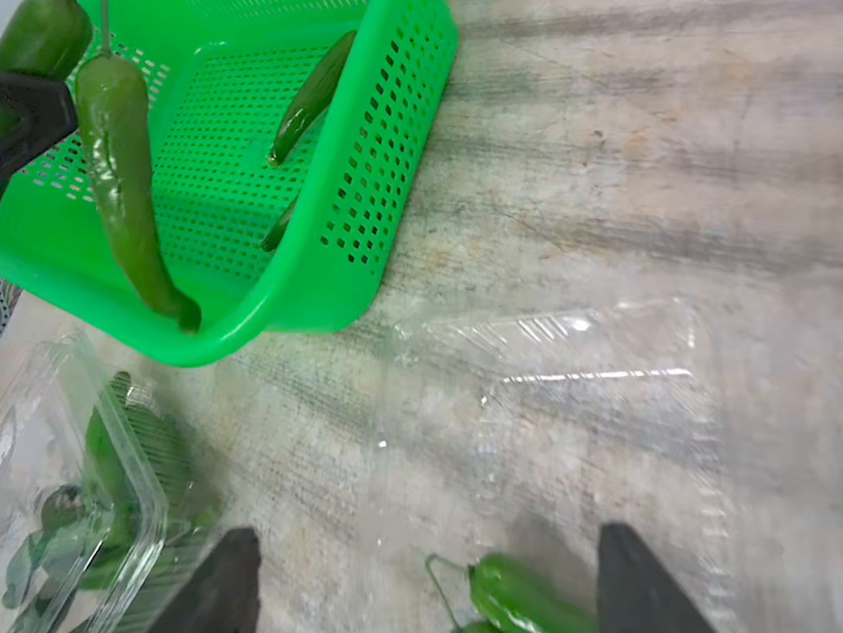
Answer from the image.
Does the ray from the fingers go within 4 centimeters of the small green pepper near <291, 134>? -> No.
